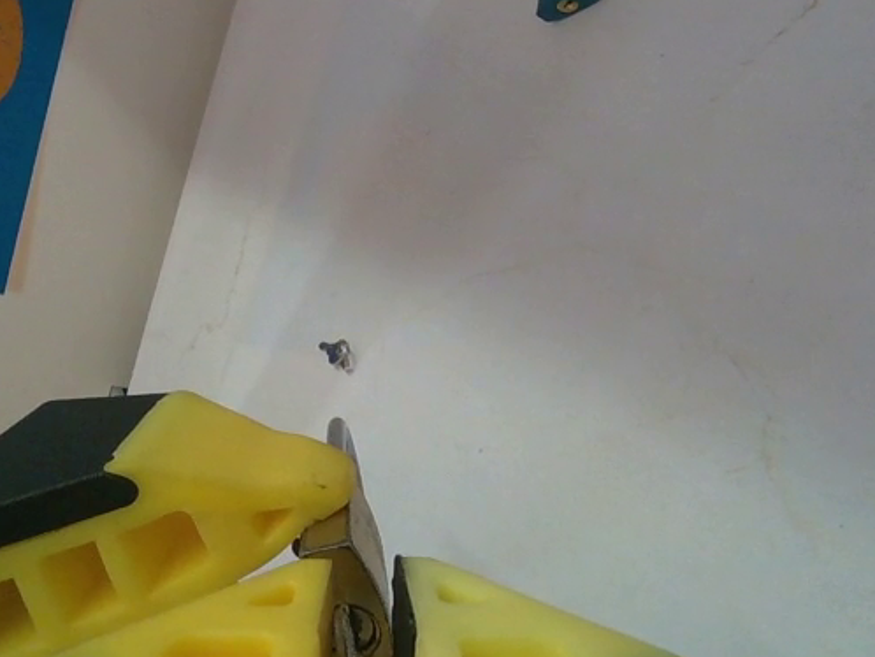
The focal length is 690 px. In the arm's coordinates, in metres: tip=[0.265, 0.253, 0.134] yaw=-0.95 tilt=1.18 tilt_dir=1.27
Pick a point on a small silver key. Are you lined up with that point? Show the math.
Small silver key: pixel (357, 566)
Where the gripper would land if it went straight down: (805, 597)
Offset right in the picture ~ -0.005 m
Offset up in the picture ~ 0.003 m
Picture right, in the arm's axes = (cos(yaw), sin(yaw)) = (cos(-0.95), sin(-0.95)) = (0.582, -0.813)
Picture up, in the arm's axes = (-sin(yaw), cos(yaw)) = (0.813, 0.582)
Move = offset right * picture right + offset up * picture up = -0.005 * (0.582, -0.813) + 0.003 * (0.813, 0.582) = (0.000, 0.006) m
Goal = tip + move = (0.265, 0.253) + (0.000, 0.006) = (0.265, 0.259) m
Distance to move = sqrt(0.000**2 + 0.006**2) = 0.006 m
Lined up (within 0.02 m)? 0.006 < 0.02, so yes
